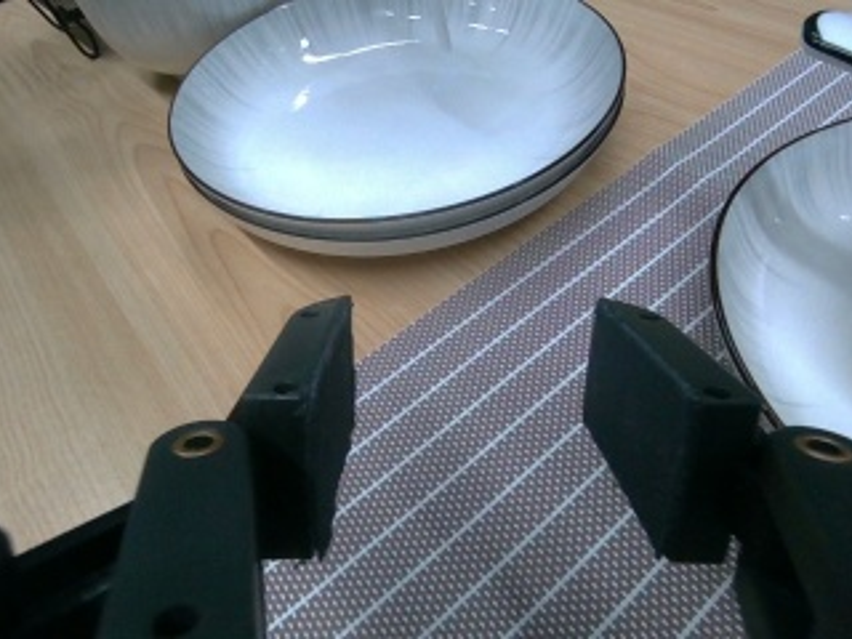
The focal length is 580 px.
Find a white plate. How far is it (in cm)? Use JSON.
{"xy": [379, 118], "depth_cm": 26.0}
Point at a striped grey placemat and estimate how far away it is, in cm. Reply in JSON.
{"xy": [491, 547], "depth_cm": 14.8}
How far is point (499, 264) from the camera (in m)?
0.210
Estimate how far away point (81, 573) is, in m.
0.066
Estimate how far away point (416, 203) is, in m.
0.220
